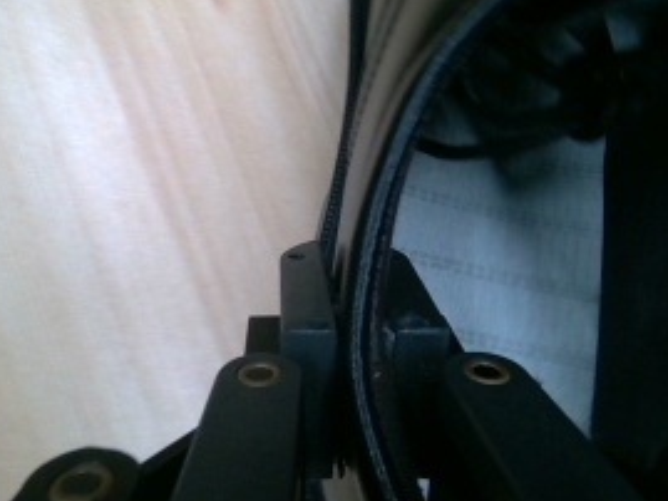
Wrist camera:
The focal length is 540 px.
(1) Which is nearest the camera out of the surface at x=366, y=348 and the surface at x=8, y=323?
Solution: surface at x=366, y=348
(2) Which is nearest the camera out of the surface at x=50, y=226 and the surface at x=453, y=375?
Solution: surface at x=453, y=375
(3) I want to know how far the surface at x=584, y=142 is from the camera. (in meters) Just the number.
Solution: 0.167
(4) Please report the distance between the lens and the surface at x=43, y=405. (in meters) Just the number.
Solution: 0.166
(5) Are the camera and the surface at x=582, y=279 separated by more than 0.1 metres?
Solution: yes
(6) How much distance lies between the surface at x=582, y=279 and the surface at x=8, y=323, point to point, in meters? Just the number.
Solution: 0.179
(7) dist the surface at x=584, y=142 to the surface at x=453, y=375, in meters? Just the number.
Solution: 0.124
